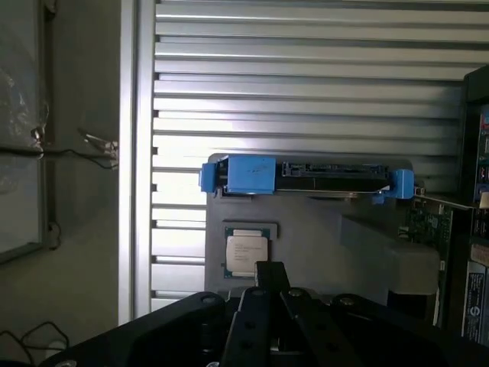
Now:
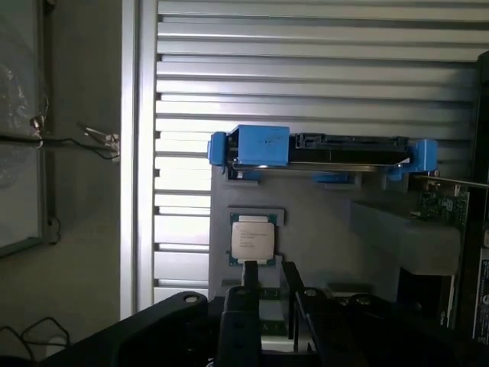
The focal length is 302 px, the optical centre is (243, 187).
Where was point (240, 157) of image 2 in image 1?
[229, 185]
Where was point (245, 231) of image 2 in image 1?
[240, 245]
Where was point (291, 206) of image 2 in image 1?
[284, 221]
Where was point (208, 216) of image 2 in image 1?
[204, 230]
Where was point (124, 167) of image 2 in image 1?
[123, 181]
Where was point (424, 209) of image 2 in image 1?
[412, 225]
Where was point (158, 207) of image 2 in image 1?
[155, 221]
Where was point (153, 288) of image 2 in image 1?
[151, 299]
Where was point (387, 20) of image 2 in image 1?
[377, 40]
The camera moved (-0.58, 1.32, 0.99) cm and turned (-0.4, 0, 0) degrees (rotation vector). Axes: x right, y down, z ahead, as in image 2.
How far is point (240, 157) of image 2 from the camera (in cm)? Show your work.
In image 1: (229, 185)
Lens distortion: small
With the camera's turn undone = (229, 185) rotated by (0.4, 0, 0) degrees = (229, 183)
Parallax in y = 183 - 157 = 26 px
Pixels from centre = 183 - 187 = -4 px
Depth = (focal length * move down - pixels from centre * move ahead) / parallax = (302 * 1.32 - (-4) * 0.99) / 26 = (398.64 - (-3.96)) / 26 = 402.6 / 26 = 15.5 cm
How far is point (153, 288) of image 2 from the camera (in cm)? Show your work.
In image 1: (151, 299)
Lens distortion: small
With the camera's turn undone = (151, 299) rotated by (0.4, 0, 0) degrees = (151, 297)
Parallax in y = 297 - 288 = 9 px, too small to triangulate
Depth: about 32.6 cm
